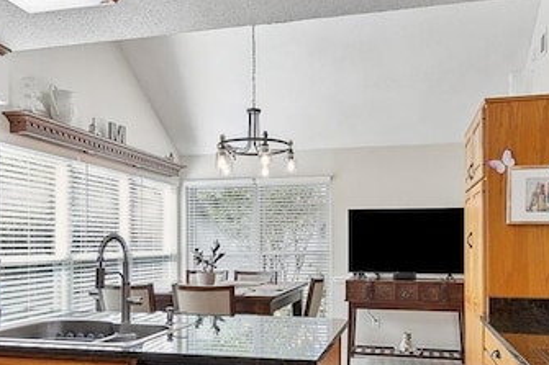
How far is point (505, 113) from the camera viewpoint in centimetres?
293

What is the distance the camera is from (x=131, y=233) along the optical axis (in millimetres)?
5610

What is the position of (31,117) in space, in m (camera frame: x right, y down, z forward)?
(-1.75, -0.46, 3.88)

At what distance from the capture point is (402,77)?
5.51 metres

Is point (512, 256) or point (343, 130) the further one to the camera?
point (343, 130)

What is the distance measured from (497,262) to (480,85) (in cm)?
308

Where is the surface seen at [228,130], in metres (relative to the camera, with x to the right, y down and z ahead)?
(-0.56, -0.63, 6.52)

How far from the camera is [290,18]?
2979 mm

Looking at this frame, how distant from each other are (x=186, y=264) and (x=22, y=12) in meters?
4.29

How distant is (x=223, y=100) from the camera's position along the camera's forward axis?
612 cm

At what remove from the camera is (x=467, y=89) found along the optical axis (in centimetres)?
546

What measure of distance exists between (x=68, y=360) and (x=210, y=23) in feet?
6.45

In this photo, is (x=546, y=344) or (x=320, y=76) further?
(x=320, y=76)

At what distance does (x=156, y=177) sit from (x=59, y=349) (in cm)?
428

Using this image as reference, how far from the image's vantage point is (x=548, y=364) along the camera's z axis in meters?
1.69

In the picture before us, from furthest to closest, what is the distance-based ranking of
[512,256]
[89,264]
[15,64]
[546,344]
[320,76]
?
1. [320,76]
2. [89,264]
3. [15,64]
4. [512,256]
5. [546,344]

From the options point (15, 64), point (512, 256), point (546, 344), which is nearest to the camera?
point (546, 344)

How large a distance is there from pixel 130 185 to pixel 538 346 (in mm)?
4536

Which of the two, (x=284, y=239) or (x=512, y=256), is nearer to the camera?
(x=512, y=256)

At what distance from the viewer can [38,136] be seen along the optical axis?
400 centimetres

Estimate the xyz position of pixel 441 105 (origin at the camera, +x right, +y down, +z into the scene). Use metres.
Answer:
(1.82, -0.82, 5.63)

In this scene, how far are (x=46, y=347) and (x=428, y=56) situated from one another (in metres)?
4.54

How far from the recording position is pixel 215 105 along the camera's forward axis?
244 inches
